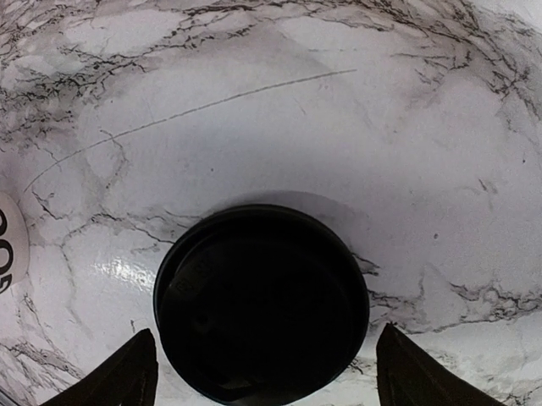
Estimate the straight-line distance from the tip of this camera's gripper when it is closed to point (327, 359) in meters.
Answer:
0.02

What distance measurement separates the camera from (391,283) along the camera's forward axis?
4.60 inches

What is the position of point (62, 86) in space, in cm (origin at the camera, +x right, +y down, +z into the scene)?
(-11.0, -6.2, 12.4)

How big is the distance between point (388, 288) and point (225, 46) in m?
0.13

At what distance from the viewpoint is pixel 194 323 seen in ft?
0.33

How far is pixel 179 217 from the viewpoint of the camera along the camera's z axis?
123 millimetres

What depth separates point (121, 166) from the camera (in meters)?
0.12

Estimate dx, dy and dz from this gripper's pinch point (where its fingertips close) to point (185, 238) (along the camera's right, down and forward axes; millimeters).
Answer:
(-32, -37, 16)

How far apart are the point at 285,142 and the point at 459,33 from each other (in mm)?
105

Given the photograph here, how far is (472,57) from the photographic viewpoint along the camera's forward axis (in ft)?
0.34

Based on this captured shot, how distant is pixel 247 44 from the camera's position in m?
0.12

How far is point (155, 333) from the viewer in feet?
0.42

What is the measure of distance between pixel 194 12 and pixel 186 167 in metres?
0.07

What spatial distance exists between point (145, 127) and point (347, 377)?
0.15m

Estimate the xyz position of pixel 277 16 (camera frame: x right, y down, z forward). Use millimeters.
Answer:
(6, -82, 113)

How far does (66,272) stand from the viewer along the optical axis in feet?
0.43

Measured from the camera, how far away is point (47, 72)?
125 millimetres

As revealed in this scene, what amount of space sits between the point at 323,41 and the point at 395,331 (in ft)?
0.39

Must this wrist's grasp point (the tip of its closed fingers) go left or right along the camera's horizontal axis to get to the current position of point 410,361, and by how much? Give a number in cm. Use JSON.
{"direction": "right", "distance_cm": 4.1}

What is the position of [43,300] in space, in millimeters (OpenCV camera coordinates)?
(-134, 61, 136)

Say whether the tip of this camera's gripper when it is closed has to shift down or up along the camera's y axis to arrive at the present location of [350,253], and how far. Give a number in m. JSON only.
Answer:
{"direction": "up", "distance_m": 0.031}

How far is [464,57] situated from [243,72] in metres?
0.11
